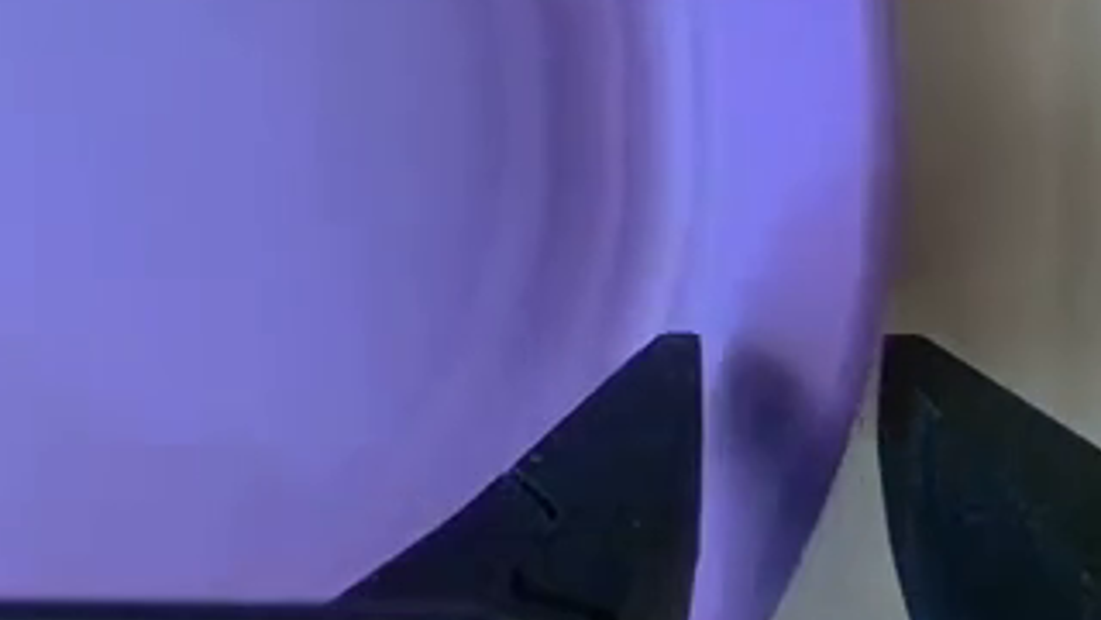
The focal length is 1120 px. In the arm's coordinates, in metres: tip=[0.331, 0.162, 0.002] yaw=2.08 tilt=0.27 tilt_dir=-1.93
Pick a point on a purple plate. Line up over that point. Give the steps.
Purple plate: at (239, 32)
Spot straight below the gripper: (804, 387)
Offset right in the picture: about -0.062 m
Offset up in the picture: about 0.035 m
Picture right, in the arm's axes = (cos(yaw), sin(yaw)) = (cos(2.08), sin(2.08)) = (-0.487, 0.873)
Picture up, in the arm's axes = (-sin(yaw), cos(yaw)) = (-0.873, -0.487)
Move = offset right * picture right + offset up * picture up = -0.062 * (-0.487, 0.873) + 0.035 * (-0.873, -0.487) = (0.000, -0.071) m
New position = tip + move = (0.331, 0.162) + (0.000, -0.071) = (0.331, 0.091) m
Length of the move = sqrt(0.000^2 + (-0.071)^2) = 0.071 m
Lined up before the move (within 0.02 m)? 0.071 >= 0.02, so no
